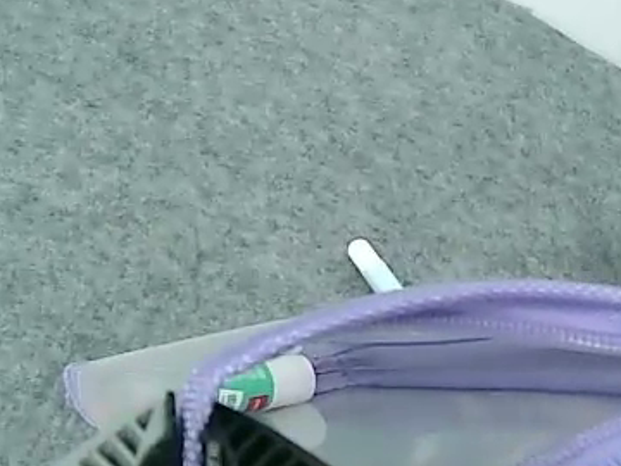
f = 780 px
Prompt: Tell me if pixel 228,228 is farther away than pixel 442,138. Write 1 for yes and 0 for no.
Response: 0

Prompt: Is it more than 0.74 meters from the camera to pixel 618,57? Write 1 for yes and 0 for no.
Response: 0

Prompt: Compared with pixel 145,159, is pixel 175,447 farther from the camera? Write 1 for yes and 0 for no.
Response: 0

